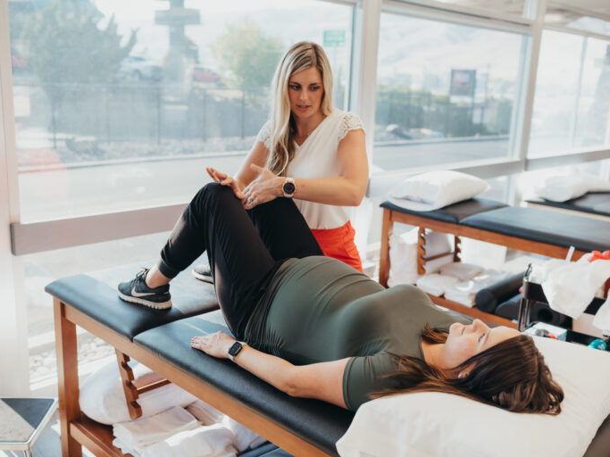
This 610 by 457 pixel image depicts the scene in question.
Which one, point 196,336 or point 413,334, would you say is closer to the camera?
point 413,334

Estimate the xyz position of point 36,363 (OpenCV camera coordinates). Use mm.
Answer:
(-1090, 549, 2404)

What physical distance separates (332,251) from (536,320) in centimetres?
110

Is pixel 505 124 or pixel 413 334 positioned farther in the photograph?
pixel 505 124

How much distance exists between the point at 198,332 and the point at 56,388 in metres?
1.07

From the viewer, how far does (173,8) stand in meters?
2.60

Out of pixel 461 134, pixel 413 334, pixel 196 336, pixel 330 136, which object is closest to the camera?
pixel 413 334

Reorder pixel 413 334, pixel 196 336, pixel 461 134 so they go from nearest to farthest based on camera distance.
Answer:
pixel 413 334, pixel 196 336, pixel 461 134

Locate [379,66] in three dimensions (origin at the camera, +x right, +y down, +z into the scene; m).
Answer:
(0.47, -1.02, 3.70)

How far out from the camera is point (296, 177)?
2.13 m

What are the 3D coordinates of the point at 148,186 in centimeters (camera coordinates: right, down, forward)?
(-70, -19, 267)

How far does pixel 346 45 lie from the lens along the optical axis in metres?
3.47

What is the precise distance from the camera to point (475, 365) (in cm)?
121

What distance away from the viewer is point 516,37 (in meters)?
4.67

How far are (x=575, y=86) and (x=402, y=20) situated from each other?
2576mm

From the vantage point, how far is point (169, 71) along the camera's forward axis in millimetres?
2639

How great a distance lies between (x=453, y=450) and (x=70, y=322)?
55.6 inches

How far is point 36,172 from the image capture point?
2281 millimetres

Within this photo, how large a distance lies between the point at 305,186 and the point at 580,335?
119 cm

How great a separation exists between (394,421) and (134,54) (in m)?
1.97

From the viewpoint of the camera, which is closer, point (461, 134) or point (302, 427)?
point (302, 427)

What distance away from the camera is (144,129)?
259 cm

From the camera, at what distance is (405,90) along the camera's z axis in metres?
3.94
